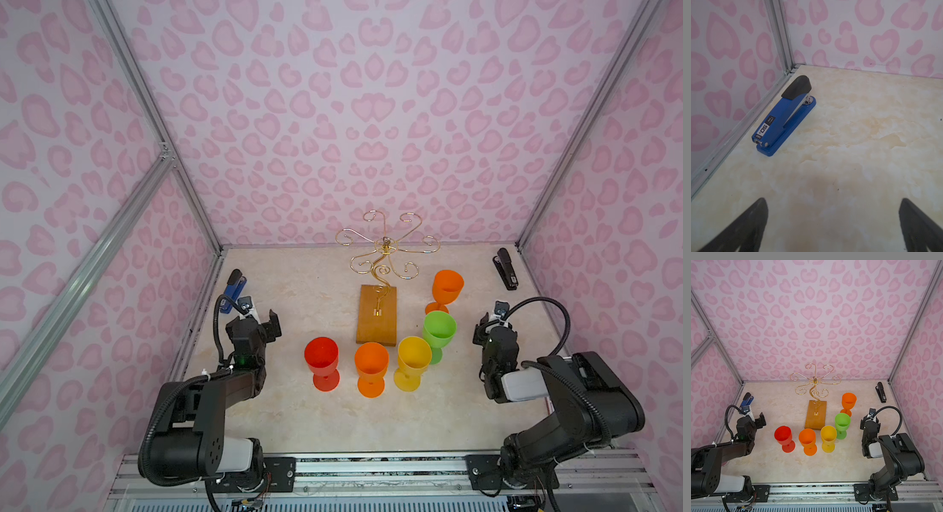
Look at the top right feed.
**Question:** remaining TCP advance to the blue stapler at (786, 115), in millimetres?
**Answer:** About 163 millimetres.

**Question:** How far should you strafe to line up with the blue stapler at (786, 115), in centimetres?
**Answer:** Just about 7.5 centimetres to the left.

